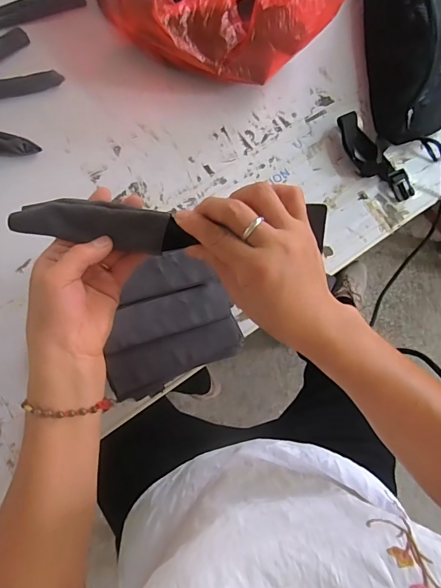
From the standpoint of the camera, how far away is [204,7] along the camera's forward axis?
52.7 cm

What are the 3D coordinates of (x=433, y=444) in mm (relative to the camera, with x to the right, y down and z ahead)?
(167, 119, 336)

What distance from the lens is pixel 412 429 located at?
0.338 metres

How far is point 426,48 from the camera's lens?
1.797ft

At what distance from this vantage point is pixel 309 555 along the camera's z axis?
9.78 inches

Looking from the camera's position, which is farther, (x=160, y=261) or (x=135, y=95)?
(x=135, y=95)

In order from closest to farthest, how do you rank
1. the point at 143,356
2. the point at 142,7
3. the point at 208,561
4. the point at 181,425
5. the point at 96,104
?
1. the point at 208,561
2. the point at 143,356
3. the point at 142,7
4. the point at 96,104
5. the point at 181,425

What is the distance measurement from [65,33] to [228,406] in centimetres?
102.4

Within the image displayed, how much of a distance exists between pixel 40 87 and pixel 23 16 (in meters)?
0.128

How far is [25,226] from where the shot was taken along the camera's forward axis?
352 millimetres

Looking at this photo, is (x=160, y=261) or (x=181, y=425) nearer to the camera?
(x=160, y=261)

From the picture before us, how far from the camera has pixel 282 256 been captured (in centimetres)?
28.3

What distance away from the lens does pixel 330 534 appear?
0.263 metres

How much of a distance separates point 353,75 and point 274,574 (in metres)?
0.650

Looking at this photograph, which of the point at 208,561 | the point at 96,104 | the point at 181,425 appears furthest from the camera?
the point at 181,425

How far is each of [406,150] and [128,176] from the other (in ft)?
1.324

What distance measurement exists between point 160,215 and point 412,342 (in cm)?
125.2

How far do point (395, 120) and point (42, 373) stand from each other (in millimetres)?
563

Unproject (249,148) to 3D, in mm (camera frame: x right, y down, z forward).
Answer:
(41, -211, 591)

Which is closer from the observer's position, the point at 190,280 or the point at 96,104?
the point at 190,280

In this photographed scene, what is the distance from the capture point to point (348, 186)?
58.7 centimetres

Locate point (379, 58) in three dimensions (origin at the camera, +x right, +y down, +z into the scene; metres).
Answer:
(0.229, -0.343, 0.607)

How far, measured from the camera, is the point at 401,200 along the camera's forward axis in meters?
0.592
